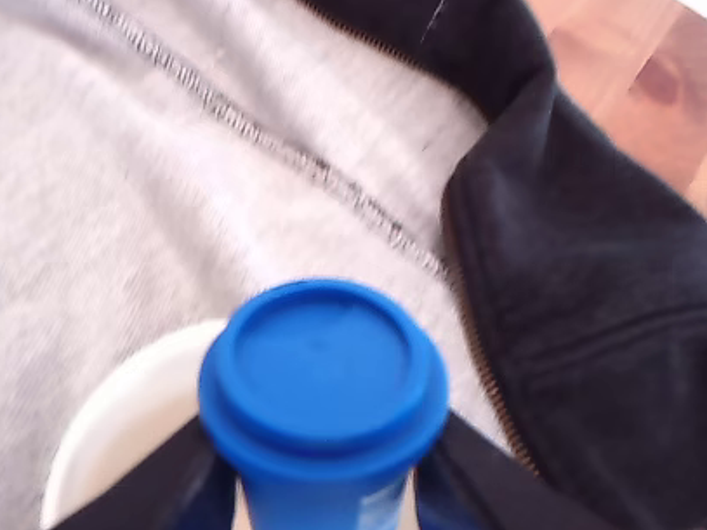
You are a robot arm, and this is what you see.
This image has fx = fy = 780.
- additional distance the surface at 98,230 beyond the blue coffee capsule at 322,426: 15 cm
- closest to lens, the surface at 218,119 or the surface at 162,482: the surface at 162,482
- estimated depth of the surface at 563,457: 25 cm
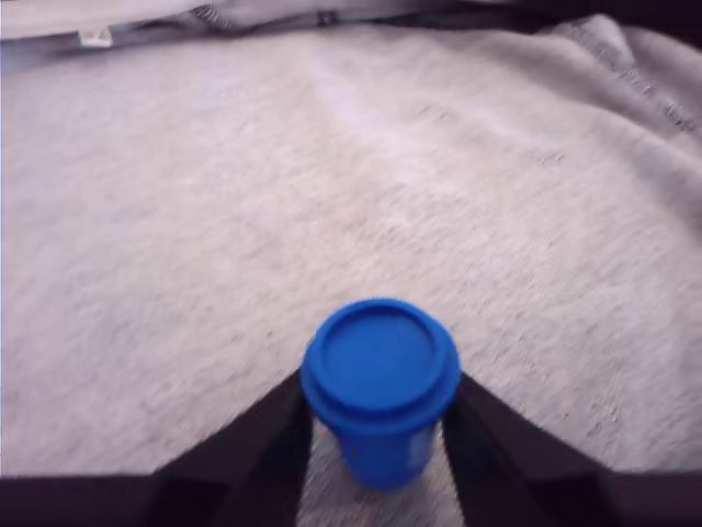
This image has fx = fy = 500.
- closest to lens, the surface at 77,426 or the grey cloth at 330,199: the surface at 77,426
- estimated depth of the surface at 332,486: 13 cm
